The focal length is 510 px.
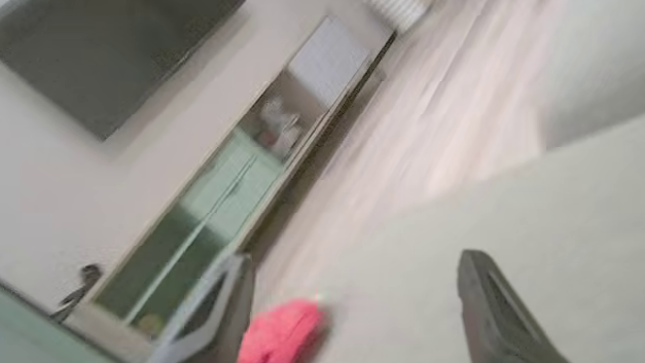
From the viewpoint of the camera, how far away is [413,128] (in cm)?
201.4

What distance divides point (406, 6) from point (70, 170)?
234.5 centimetres

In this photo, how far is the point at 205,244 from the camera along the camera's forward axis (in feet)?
7.571

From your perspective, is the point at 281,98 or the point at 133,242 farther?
the point at 281,98

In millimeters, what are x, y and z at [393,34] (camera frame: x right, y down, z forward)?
(515, -1054, 3738)

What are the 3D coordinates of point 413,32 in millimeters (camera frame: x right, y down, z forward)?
(598, -975, 3401)

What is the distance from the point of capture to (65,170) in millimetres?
2358

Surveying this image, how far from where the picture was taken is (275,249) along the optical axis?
2361 millimetres

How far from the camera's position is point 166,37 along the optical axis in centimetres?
272.1

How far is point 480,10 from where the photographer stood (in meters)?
2.423

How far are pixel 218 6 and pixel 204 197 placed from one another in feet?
4.030

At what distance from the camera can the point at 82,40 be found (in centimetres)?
250.1

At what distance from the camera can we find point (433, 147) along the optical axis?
5.556 feet

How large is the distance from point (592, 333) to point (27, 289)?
2367 mm

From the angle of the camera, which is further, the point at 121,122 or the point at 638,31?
the point at 121,122

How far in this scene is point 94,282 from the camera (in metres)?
2.152

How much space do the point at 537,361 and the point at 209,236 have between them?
7.586ft

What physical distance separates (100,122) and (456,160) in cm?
170.3

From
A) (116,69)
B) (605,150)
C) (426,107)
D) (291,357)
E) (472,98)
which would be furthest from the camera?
(116,69)

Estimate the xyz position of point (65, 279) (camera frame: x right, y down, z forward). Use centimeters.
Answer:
(-111.4, 42.6, 221.5)

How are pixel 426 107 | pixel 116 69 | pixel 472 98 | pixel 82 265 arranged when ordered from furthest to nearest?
1. pixel 116 69
2. pixel 82 265
3. pixel 426 107
4. pixel 472 98

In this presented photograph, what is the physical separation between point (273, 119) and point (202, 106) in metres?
0.385

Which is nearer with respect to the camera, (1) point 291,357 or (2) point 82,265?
(1) point 291,357
